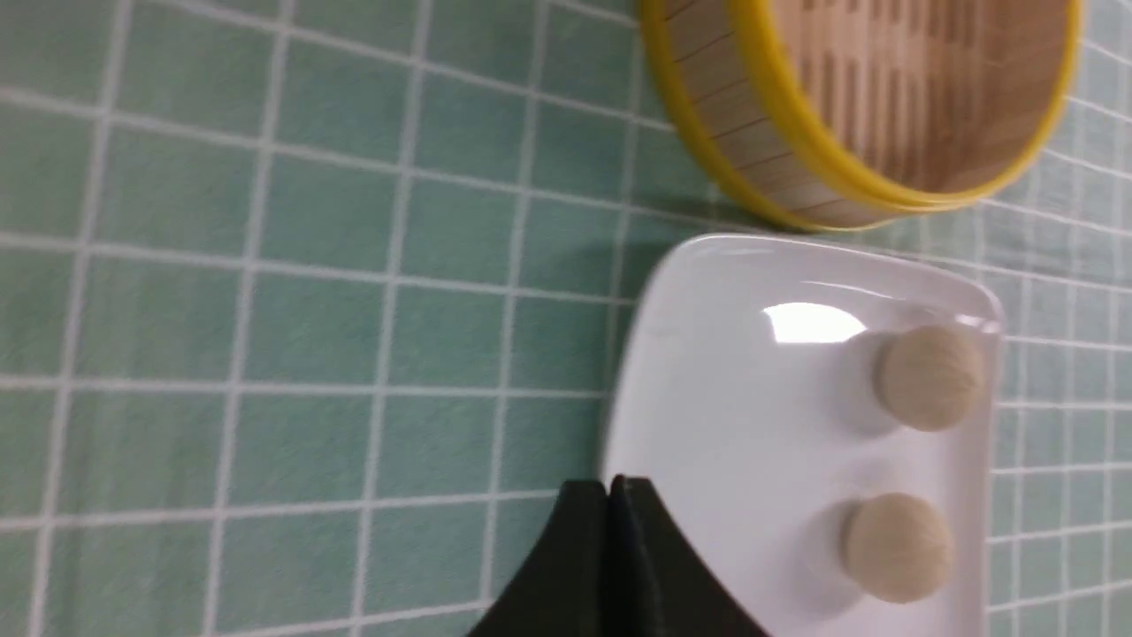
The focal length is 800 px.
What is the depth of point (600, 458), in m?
0.317
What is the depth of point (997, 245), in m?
0.451
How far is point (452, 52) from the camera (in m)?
0.292
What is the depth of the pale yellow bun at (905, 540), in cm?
38.1
